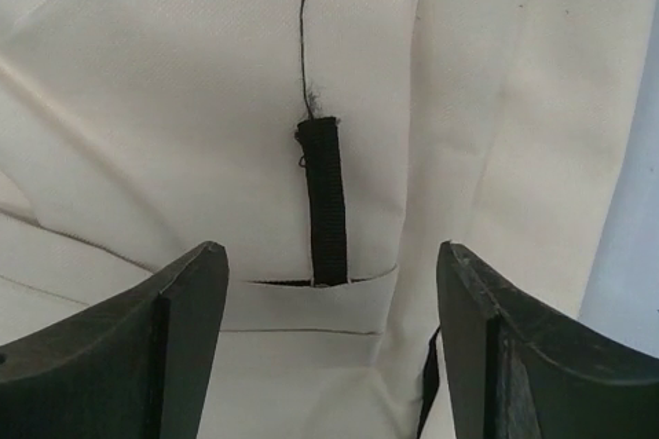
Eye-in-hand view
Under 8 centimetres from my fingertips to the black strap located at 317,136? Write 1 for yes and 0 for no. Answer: 1
